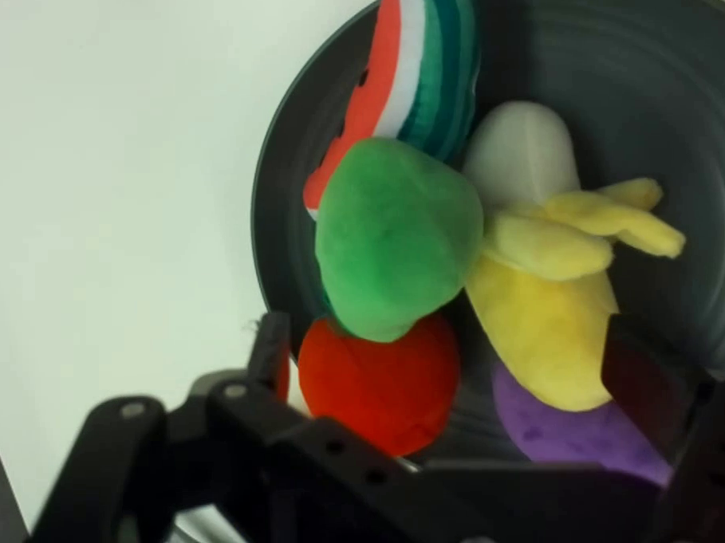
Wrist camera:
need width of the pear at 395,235 About 57mm across.
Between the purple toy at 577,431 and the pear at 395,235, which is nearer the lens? Should be the pear.
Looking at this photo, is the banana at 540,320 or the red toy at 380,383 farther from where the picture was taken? The red toy is further.
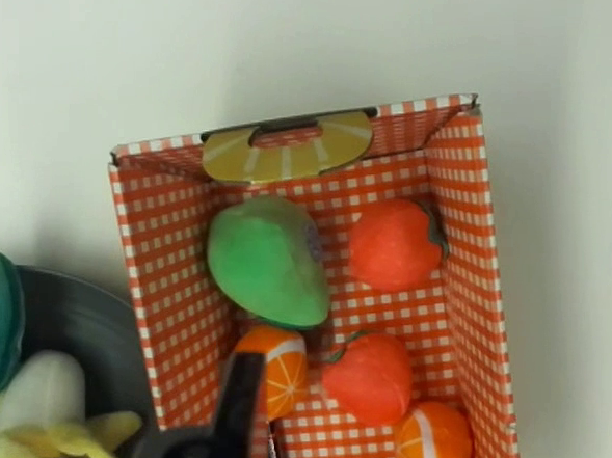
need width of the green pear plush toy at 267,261 About 63mm across.
